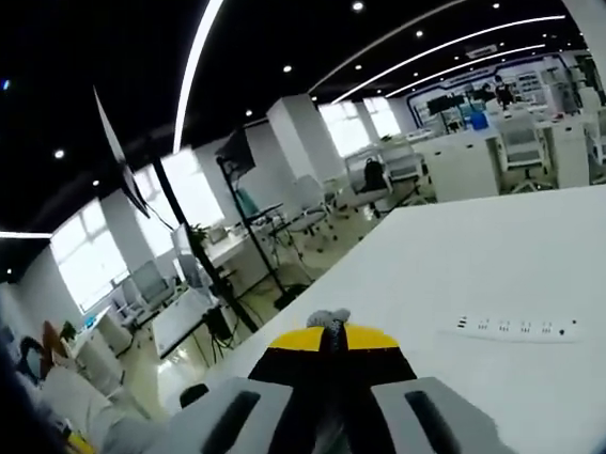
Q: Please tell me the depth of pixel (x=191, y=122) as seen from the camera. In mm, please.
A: 3498 millimeters
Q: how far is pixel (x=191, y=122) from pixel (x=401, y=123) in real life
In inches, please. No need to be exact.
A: 198 inches
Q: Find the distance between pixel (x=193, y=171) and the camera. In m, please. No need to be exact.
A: 4.21 meters
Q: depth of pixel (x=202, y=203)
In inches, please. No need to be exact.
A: 168 inches
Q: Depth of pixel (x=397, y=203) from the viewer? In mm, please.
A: 3122 millimeters
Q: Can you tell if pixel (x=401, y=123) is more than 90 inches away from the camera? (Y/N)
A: Y
